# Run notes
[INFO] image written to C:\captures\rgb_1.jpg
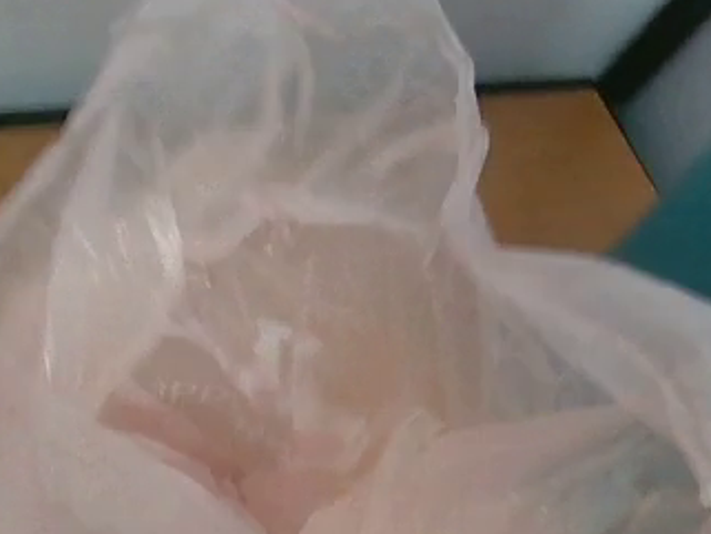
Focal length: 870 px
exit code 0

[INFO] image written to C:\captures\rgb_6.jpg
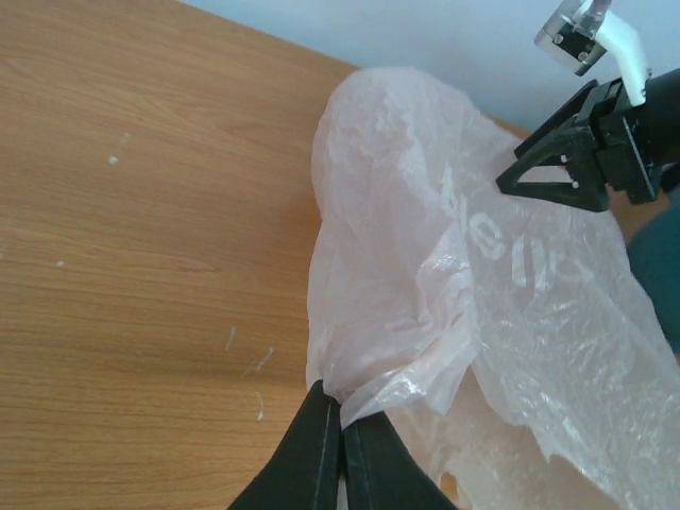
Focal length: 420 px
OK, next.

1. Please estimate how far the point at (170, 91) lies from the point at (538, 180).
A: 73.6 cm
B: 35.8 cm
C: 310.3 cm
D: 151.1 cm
B
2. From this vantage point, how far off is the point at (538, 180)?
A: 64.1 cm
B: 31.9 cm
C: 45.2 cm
B
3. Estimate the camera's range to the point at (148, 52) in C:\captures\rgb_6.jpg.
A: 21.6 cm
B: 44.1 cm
B
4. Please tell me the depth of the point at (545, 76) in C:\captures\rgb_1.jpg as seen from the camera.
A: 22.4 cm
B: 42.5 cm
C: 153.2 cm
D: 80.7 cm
D
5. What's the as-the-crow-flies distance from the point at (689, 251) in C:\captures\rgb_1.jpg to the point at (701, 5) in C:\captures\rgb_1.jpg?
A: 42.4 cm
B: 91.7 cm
A
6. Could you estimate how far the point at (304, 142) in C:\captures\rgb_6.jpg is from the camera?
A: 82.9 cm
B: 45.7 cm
B
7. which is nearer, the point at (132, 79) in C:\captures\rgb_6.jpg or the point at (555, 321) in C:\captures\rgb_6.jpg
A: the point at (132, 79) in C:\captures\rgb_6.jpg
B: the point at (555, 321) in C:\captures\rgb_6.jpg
B
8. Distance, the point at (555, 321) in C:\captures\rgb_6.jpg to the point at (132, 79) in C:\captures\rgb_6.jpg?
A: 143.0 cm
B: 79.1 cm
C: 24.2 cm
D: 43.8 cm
D
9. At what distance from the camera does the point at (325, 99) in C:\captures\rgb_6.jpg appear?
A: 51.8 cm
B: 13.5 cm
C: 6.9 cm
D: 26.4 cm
A
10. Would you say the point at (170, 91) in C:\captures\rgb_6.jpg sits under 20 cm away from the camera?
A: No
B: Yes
A
